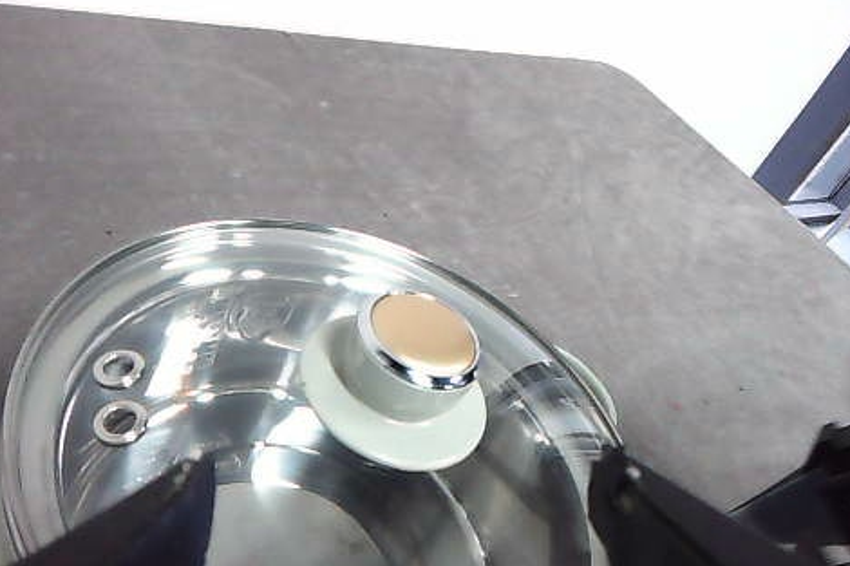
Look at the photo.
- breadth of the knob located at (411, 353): 56 millimeters
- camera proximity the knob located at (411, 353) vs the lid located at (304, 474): the knob
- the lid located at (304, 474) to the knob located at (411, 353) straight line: 174 millimeters
